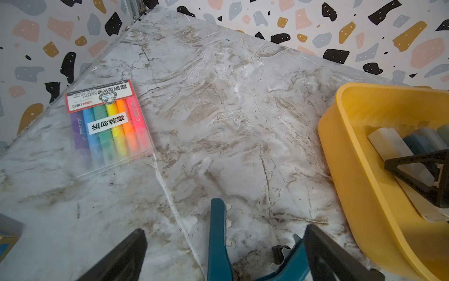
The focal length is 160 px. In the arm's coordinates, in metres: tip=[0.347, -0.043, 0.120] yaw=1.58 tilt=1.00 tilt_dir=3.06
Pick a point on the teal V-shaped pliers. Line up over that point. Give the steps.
Teal V-shaped pliers: pixel (217, 233)
Where the gripper would land: (210, 238)
Offset right in the picture ≈ 0.007 m
Offset up in the picture ≈ 0.005 m
Picture right, in the arm's axes = (cos(yaw), sin(yaw)) = (cos(1.58), sin(1.58)) = (-0.009, 1.000)
Picture up, in the arm's axes = (-sin(yaw), cos(yaw)) = (-1.000, -0.009)
Move = offset right * picture right + offset up * picture up = 0.007 * (-0.009, 1.000) + 0.005 * (-1.000, -0.009) = (-0.005, 0.007) m
Goal = tip + move = (0.347, -0.043) + (-0.005, 0.007) = (0.342, -0.036) m
Distance to move = sqrt((-0.005)^2 + 0.007^2) = 0.009 m
Lined up before moving (within 0.02 m)? 0.009 < 0.02, so yes
